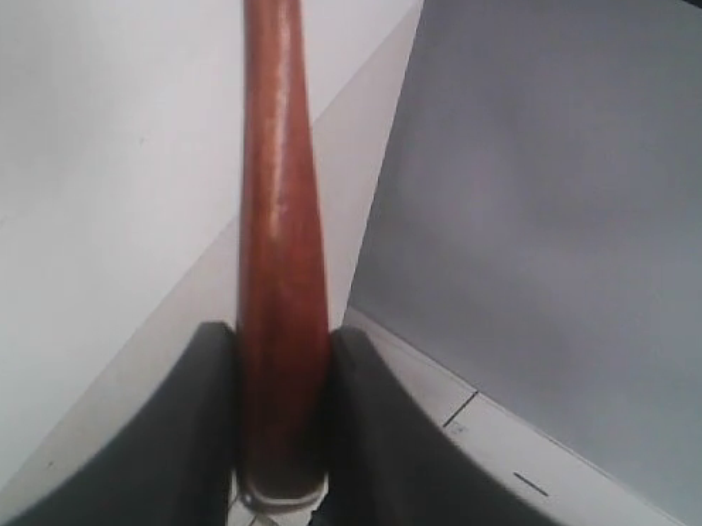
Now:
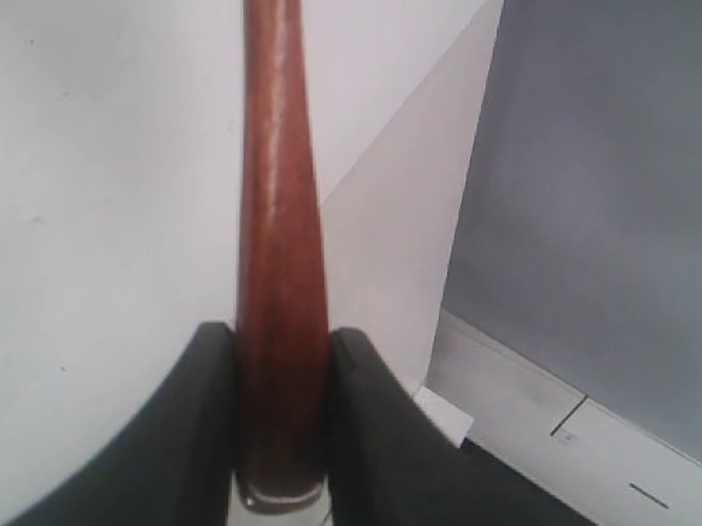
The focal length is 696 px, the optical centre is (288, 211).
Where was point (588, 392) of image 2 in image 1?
[479, 387]
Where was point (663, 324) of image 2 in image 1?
[551, 325]
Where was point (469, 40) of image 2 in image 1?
[387, 52]
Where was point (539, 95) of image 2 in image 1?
[449, 103]
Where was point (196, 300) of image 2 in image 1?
[98, 318]
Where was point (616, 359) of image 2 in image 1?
[507, 357]
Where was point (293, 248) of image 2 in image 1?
moved
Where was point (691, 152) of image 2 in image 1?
[585, 166]
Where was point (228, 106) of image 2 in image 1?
[141, 120]
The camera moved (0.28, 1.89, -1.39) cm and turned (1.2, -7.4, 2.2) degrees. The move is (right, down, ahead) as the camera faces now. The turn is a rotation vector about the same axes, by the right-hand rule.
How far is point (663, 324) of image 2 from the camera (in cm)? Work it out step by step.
Match in image 1: (551, 325)
Lens distortion: small
Without the rotation = (551, 325) rotated by (-1.2, 7.4, -2.2) degrees = (666, 335)
Disparity in y = 335 - 324 = 11 px
Pixels from centre = 335 - 211 = 124 px
Depth = (focal length · move down - pixels from centre · move ahead) / disparity = (696 · 1.89 - 124 · (-1.39)) / 11 = (1315.44 - (-172.36)) / 11 = 1487.8 / 11 = 135.3 cm
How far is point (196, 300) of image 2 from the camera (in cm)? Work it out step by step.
Match in image 1: (98, 318)
Lens distortion: small
Without the rotation = (98, 318) rotated by (-1.2, 7.4, -2.2) degrees = (196, 335)
Disparity in y = 335 - 300 = 35 px
Pixels from centre = 335 - 211 = 124 px
Depth = (focal length · move down - pixels from centre · move ahead) / disparity = (696 · 1.89 - 124 · (-1.39)) / 35 = (1315.44 - (-172.36)) / 35 = 1487.8 / 35 = 42.5 cm
